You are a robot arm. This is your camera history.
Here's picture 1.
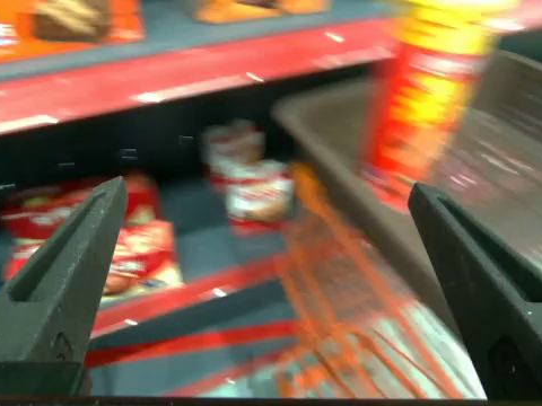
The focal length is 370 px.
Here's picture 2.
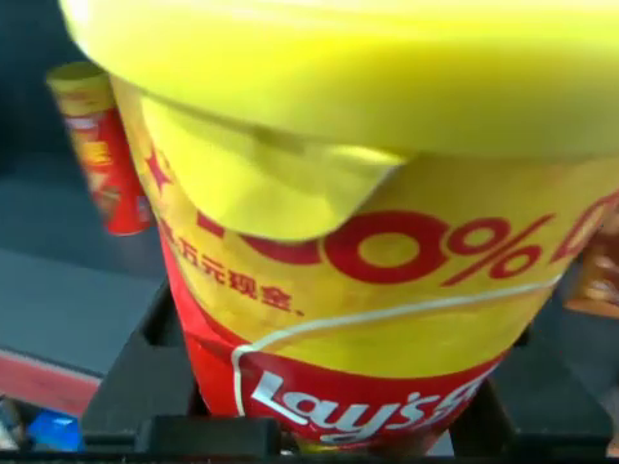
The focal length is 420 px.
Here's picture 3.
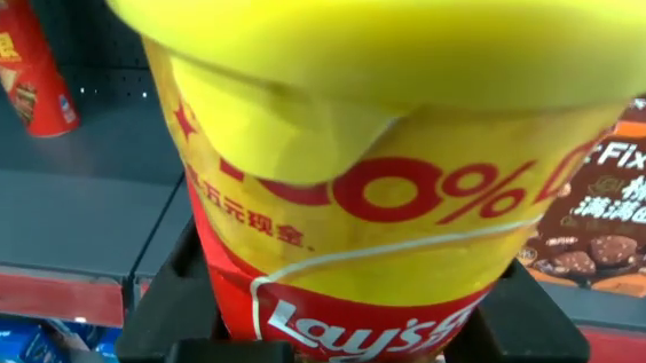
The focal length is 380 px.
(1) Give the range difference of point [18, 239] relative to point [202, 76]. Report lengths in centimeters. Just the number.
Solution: 28.8
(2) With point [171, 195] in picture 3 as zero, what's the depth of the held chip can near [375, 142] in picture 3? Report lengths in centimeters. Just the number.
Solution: -33.4
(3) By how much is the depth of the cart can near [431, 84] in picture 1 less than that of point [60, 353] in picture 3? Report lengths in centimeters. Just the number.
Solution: 31.3
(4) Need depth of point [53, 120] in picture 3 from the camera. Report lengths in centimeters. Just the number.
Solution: 42.9
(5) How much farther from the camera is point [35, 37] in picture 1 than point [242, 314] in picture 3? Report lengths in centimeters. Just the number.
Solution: 22.2
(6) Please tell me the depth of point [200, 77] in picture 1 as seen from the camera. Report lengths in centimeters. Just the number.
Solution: 33.5
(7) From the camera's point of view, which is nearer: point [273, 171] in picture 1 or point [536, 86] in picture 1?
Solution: point [536, 86] in picture 1
